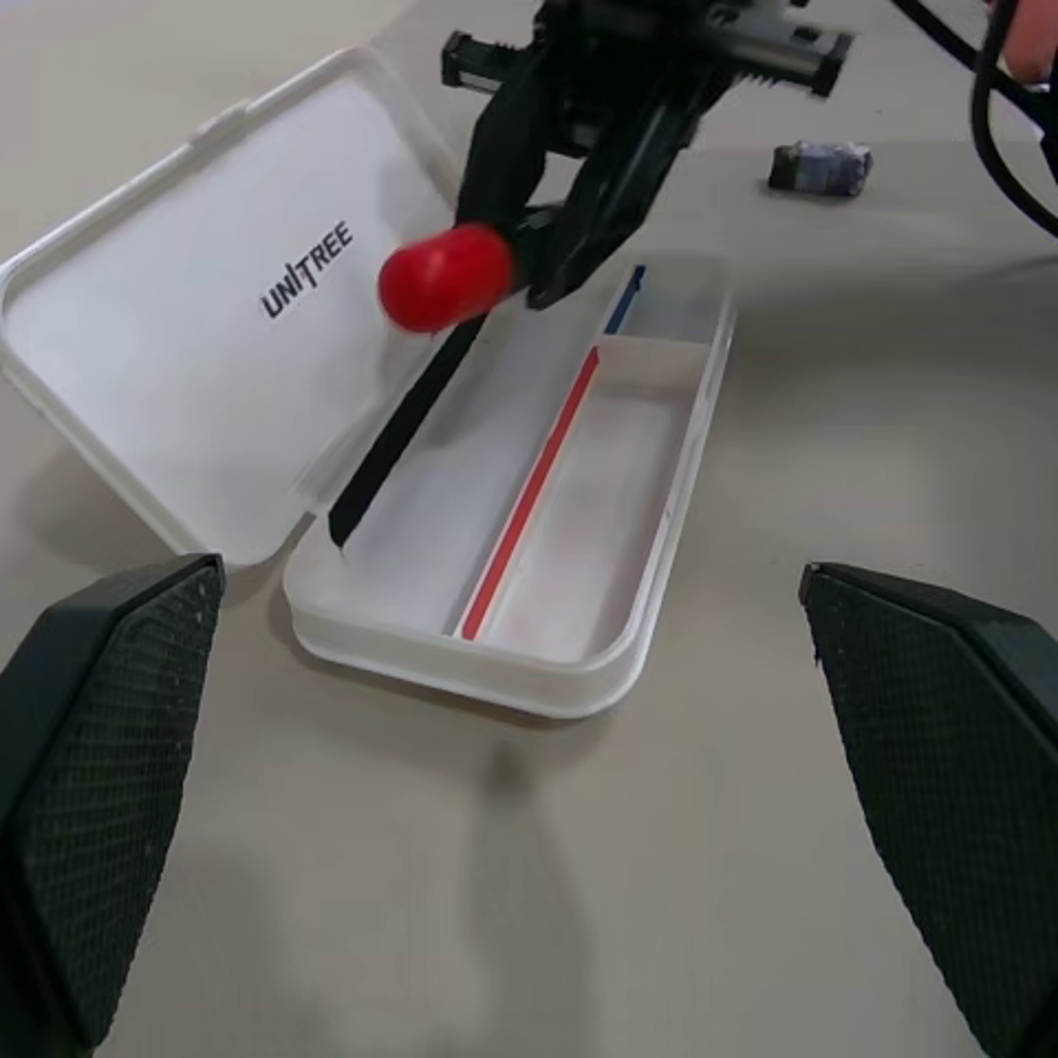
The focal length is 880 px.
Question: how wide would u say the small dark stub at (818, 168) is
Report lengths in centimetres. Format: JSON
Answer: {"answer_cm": 2.2}

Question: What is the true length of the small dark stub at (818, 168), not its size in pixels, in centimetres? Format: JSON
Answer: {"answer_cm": 3.9}

